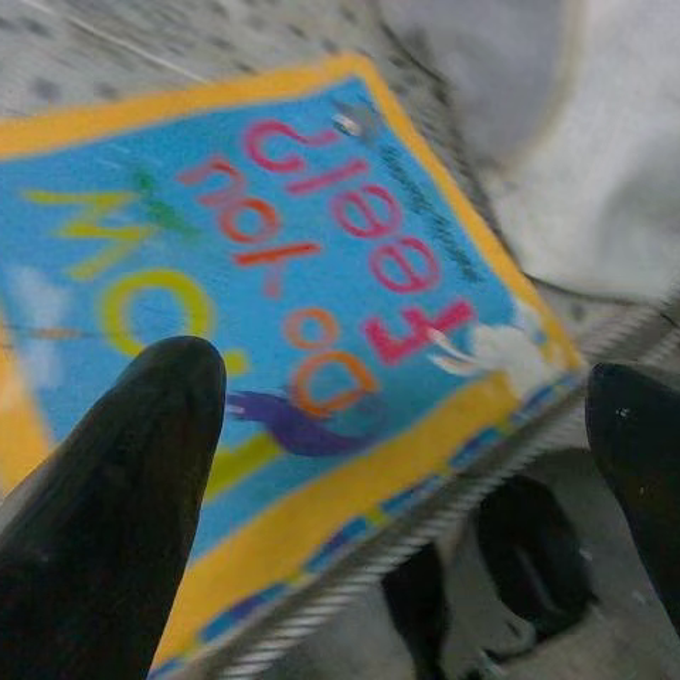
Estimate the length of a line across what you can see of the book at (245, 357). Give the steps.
True size ~ 16.2 cm
Opposite edges: (67, 110), (373, 534)
Size in pixels = sqrt((373 - 67)**2 + (534 - 110)**2) = 523 px
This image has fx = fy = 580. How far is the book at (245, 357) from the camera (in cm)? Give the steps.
Distance = focal length * true size / size in pixels = 580 * 16.2 / 523 = 18.0 cm
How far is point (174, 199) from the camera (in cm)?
18.3
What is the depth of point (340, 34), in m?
0.24
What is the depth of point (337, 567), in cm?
16.3
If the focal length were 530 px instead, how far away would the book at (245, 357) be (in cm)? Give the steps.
Distance = focal length * true size / size in pixels = 530 * 16.2 / 523 = 16.4 cm
